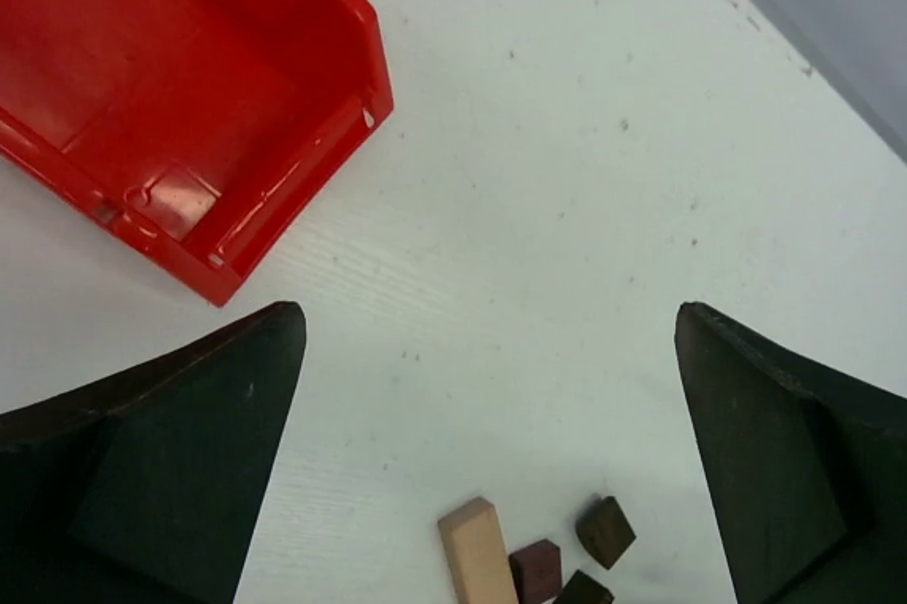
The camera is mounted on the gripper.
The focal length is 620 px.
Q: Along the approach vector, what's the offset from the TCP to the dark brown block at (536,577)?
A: 0.018 m
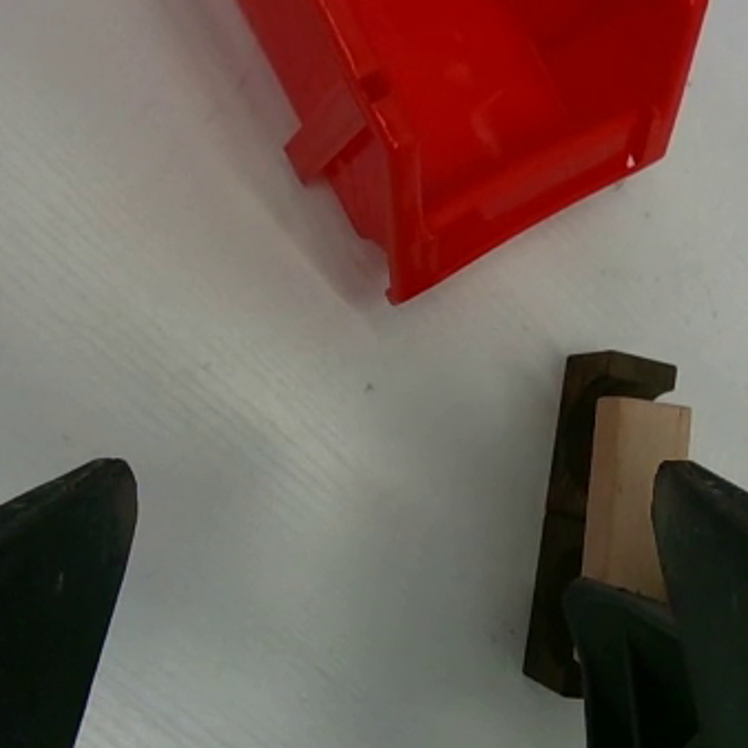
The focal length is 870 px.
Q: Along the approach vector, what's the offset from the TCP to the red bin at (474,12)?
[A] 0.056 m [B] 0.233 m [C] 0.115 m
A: B
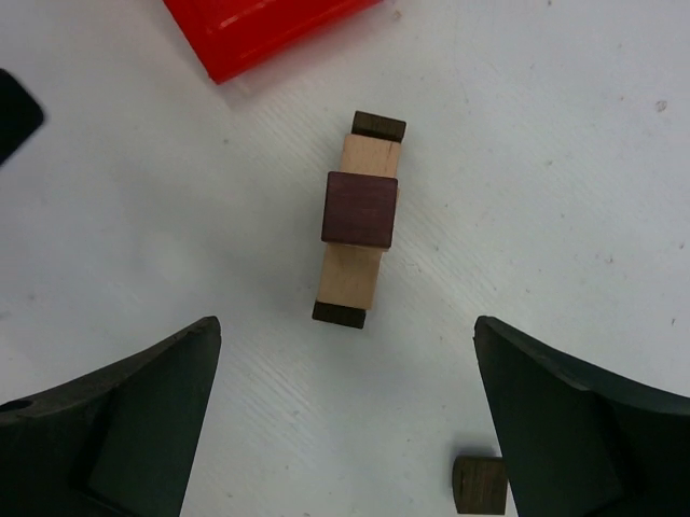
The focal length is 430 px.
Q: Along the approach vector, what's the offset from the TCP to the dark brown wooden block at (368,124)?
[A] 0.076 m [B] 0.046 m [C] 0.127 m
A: C
